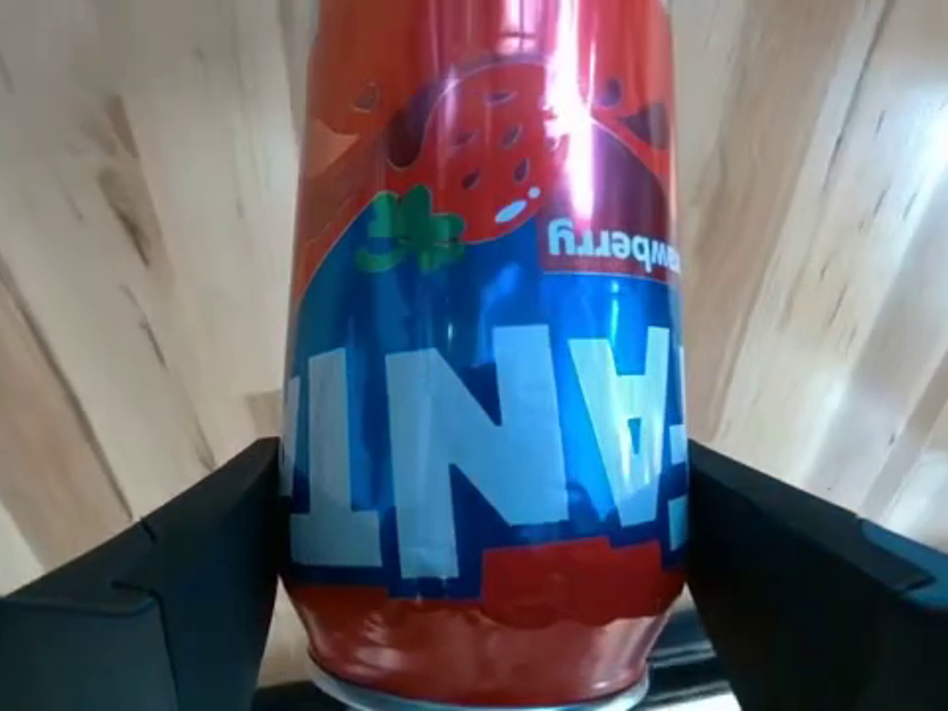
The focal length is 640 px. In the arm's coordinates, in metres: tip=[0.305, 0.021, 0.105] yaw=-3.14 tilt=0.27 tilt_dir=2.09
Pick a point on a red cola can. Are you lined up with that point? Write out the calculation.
Red cola can: pixel (484, 471)
Spot straight below the gripper: (490, 465)
Error right in the picture ~ -0.008 m
Error up in the picture ~ 0.025 m
Picture right, in the arm's axes = (cos(yaw), sin(yaw)) = (cos(-3.14), sin(-3.14)) = (-1.000, -0.002)
Picture up, in the arm's axes = (-sin(yaw), cos(yaw)) = (0.002, -1.000)
Move = error right * picture right + error up * picture up = -0.008 * (-1.000, -0.002) + 0.025 * (0.002, -1.000) = (0.008, -0.025) m
New position = tip + move = (0.305, 0.021) + (0.008, -0.025) = (0.313, -0.004) m
Length of the move = sqrt(0.008**2 + (-0.025)**2) = 0.026 m
Lined up (within 0.02 m)? 0.026 >= 0.02, so no
